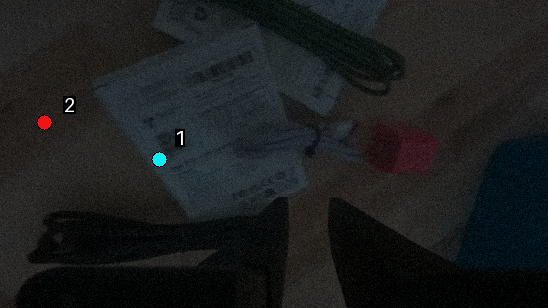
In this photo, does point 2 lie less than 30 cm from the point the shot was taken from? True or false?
True
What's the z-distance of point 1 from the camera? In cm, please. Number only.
16.4
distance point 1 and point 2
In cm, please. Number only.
6.3
